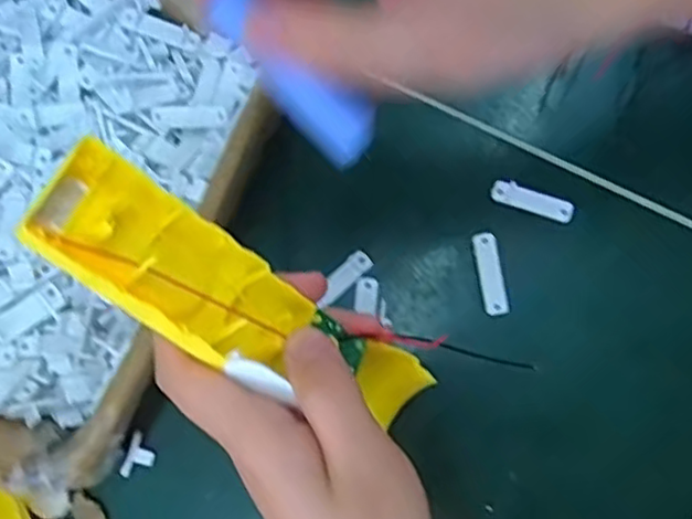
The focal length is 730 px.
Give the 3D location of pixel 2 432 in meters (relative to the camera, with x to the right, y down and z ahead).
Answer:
(-0.134, 0.067, 0.280)

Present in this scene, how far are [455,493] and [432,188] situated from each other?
0.462 feet

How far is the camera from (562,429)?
332mm

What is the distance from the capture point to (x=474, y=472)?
1.061ft

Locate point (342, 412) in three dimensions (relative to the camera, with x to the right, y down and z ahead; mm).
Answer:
(-1, 48, 231)

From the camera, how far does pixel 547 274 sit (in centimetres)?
34.6

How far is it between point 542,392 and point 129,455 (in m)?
0.19

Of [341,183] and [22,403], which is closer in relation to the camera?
[22,403]

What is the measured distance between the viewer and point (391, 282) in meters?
0.35

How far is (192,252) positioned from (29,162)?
11.7 cm

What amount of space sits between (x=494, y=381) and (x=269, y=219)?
0.425 feet

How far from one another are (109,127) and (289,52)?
133 mm

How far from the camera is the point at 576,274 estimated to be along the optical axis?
0.35 meters

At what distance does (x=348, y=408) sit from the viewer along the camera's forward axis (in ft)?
0.77

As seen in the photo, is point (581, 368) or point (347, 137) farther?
point (581, 368)

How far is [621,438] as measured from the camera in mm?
333

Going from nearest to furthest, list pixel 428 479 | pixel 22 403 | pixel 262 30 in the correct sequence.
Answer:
pixel 262 30
pixel 22 403
pixel 428 479

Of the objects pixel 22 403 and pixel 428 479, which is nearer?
pixel 22 403

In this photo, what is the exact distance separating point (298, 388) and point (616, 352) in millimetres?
175

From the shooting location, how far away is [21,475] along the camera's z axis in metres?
0.26

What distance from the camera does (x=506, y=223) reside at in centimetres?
35.1

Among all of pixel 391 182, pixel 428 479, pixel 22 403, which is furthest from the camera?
pixel 391 182

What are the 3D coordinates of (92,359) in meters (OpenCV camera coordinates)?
(-0.103, 0.041, 0.294)
